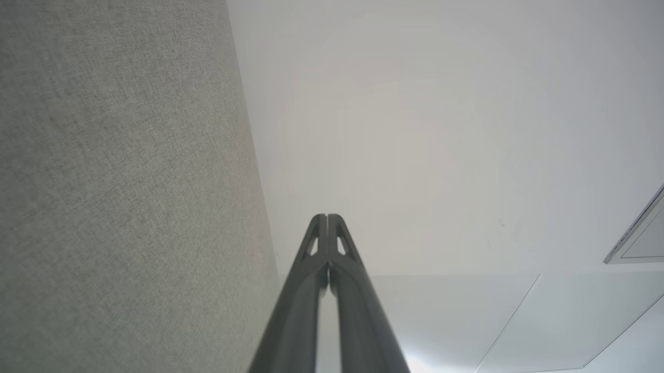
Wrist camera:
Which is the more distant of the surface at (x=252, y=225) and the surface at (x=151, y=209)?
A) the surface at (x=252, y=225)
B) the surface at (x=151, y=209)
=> A) the surface at (x=252, y=225)
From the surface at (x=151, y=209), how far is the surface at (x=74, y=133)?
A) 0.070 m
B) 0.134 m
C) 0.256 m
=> A) 0.070 m
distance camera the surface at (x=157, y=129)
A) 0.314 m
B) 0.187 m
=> B) 0.187 m
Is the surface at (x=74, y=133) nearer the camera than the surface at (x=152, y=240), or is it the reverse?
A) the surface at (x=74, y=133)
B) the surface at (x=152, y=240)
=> A) the surface at (x=74, y=133)
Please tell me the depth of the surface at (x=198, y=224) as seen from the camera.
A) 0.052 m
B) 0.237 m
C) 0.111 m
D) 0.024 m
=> B) 0.237 m
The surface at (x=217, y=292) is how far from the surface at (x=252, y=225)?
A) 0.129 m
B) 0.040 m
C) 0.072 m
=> A) 0.129 m
